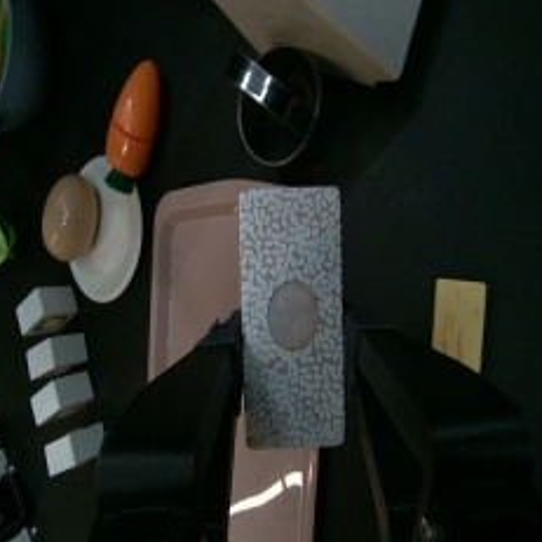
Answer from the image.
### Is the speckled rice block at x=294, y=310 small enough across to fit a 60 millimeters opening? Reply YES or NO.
YES.

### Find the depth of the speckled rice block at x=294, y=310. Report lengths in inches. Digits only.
4.8

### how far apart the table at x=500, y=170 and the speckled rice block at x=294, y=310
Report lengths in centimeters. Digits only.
16.6

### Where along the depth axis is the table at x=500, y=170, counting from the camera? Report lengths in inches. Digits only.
8.4

